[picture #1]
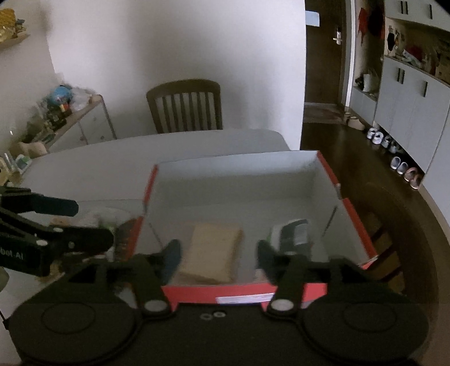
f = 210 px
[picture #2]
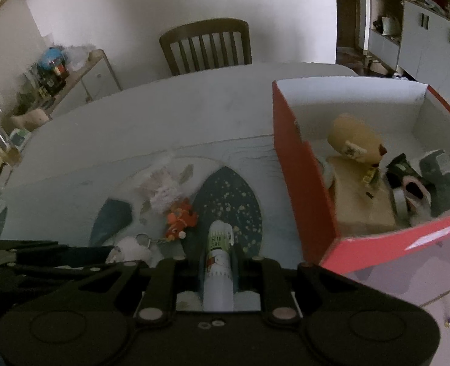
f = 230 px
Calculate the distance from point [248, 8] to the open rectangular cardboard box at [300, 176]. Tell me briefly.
The distance is about 109.2 cm.

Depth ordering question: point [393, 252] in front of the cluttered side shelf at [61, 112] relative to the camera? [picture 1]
yes

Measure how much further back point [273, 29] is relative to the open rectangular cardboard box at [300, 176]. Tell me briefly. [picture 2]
Estimated 75.5 cm.

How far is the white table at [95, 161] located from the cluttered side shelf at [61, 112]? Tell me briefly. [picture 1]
Estimated: 83.7 cm.

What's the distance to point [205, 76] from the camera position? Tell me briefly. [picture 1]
I'd say 113.3 cm.

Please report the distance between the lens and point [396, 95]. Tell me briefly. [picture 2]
Its depth is about 25.4 cm.

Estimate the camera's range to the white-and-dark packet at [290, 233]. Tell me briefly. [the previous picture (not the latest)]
Maybe 28.7 cm.

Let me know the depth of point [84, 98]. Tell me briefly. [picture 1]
Estimated at 108.2 cm.

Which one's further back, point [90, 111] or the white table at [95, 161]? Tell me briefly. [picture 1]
Probably point [90, 111].

